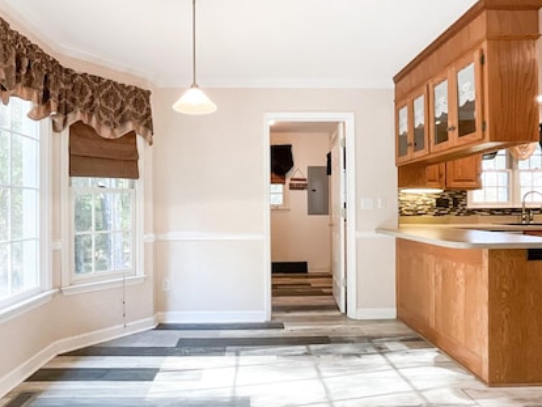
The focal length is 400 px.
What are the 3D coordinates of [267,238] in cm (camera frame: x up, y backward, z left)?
(-36, -396, 4)

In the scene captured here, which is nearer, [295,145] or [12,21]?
[12,21]

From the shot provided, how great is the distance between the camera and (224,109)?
395 centimetres

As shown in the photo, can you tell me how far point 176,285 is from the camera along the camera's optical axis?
12.8 feet

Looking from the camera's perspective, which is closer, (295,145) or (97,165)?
(97,165)

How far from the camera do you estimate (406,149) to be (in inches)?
149

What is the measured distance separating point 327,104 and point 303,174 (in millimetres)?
2859

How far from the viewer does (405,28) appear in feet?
9.35

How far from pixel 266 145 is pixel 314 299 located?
82.4 inches

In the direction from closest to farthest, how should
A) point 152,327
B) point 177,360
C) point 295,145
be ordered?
point 177,360, point 152,327, point 295,145

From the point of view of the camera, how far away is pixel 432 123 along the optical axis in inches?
127

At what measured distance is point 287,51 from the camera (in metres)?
3.24

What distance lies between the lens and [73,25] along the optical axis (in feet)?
9.04

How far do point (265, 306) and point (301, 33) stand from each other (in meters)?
2.52

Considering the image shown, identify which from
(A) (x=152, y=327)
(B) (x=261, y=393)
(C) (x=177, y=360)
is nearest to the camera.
(B) (x=261, y=393)

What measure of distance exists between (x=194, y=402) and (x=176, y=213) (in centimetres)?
203

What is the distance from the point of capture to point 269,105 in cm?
397

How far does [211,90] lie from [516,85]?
2.58 metres

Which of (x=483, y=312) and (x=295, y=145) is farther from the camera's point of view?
(x=295, y=145)

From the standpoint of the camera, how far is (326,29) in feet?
9.30

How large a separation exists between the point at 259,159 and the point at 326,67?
3.47 ft

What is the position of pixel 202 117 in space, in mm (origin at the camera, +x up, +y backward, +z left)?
(855, -3910, 686)

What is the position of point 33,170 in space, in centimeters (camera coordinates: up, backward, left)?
(24, -282, 173)
